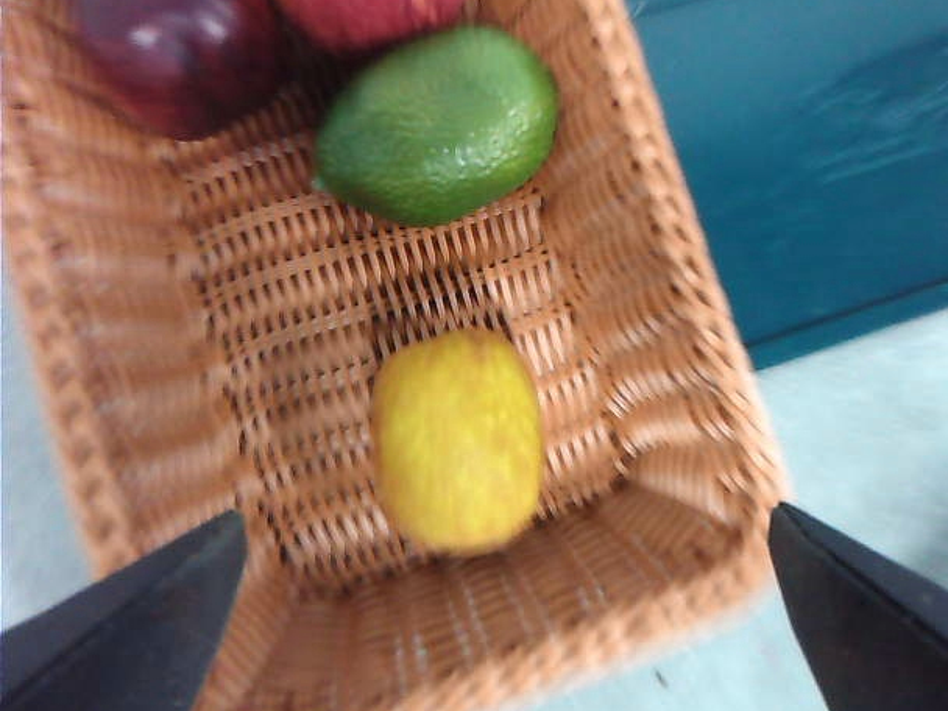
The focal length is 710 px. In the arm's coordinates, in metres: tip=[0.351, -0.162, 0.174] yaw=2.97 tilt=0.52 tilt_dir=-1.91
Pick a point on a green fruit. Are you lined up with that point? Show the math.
Green fruit: pixel (437, 125)
Spot straight below the gripper: (487, 502)
Error right in the image ~ -0.016 m
Error up in the image ~ 0.113 m
Image right, in the arm's axes = (cos(yaw), sin(yaw)) = (cos(2.97), sin(2.97)) = (-0.985, 0.171)
Image up, in the arm's axes = (-sin(yaw), cos(yaw)) = (-0.171, -0.985)
Move = error right * image right + error up * image up = -0.016 * (-0.985, 0.171) + 0.113 * (-0.171, -0.985) = (-0.004, -0.114) m
New position = tip + move = (0.351, -0.162) + (-0.004, -0.114) = (0.347, -0.276) m
Distance to move = sqrt((-0.004)**2 + (-0.114)**2) = 0.114 m
Lined up (within 0.02 m)? 0.114 >= 0.02, so no
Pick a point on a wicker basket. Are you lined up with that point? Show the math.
Wicker basket: pixel (657, 373)
Spot straight below the gripper: (487, 502)
Error right in the image ~ 0.057 m
Error up in the image ~ 0.040 m
Image right, in the arm's axes = (cos(yaw), sin(yaw)) = (cos(2.97), sin(2.97)) = (-0.985, 0.171)
Image up, in the arm's axes = (-sin(yaw), cos(yaw)) = (-0.171, -0.985)
Move = error right * image right + error up * image up = 0.057 * (-0.985, 0.171) + 0.040 * (-0.171, -0.985) = (-0.063, -0.030) m
New position = tip + move = (0.351, -0.162) + (-0.063, -0.030) = (0.288, -0.192) m
Distance to move = sqrt((-0.063)**2 + (-0.030)**2) = 0.070 m
Lined up (within 0.02 m)? 0.070 >= 0.02, so no
